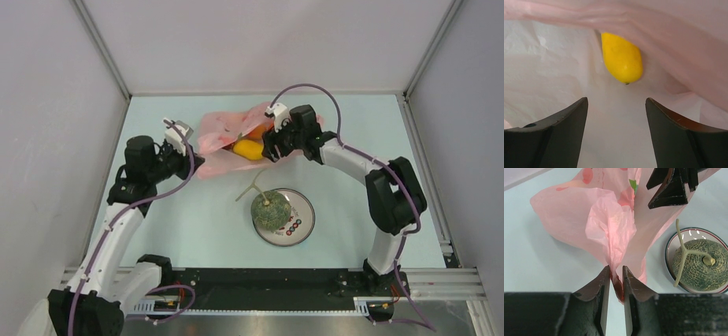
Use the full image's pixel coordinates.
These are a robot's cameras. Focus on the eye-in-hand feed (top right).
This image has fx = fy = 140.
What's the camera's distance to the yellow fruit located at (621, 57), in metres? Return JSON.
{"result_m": 0.214}
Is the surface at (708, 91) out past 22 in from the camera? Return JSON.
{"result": false}
